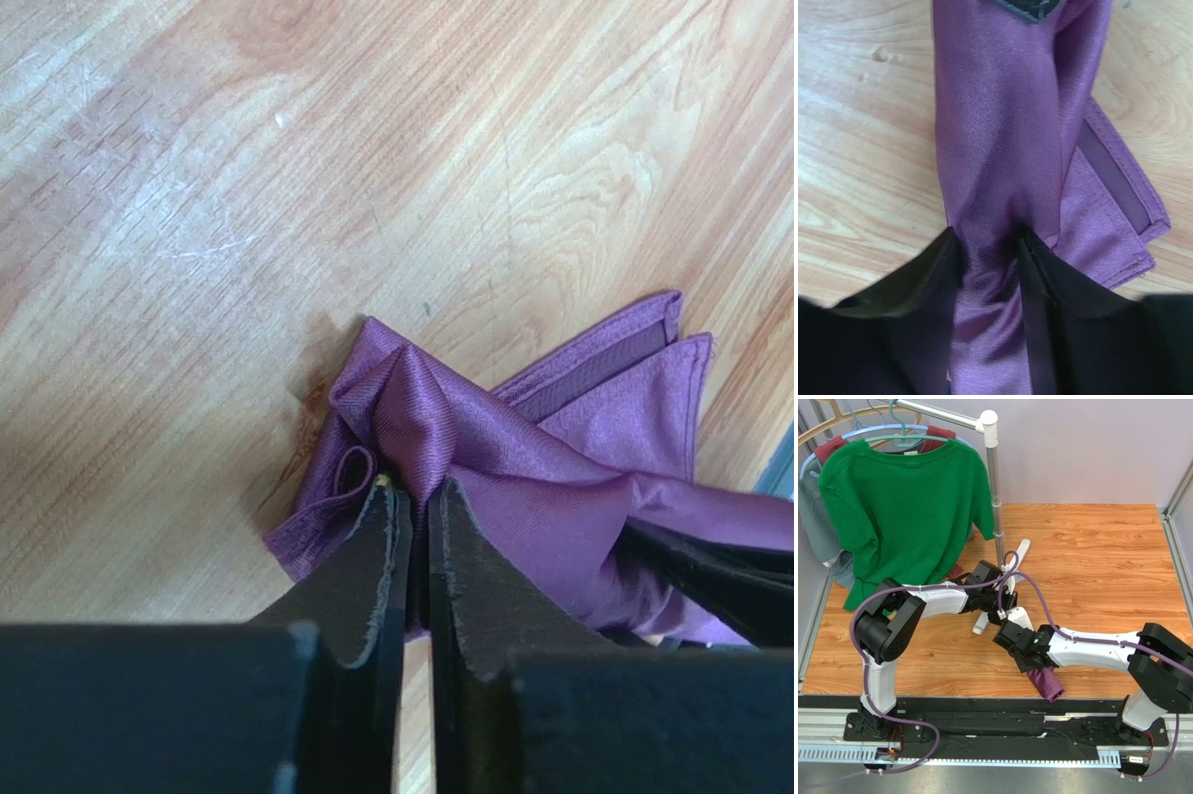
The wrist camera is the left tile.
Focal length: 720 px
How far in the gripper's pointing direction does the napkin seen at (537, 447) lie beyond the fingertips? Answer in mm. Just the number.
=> 28
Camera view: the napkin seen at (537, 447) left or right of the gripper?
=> right
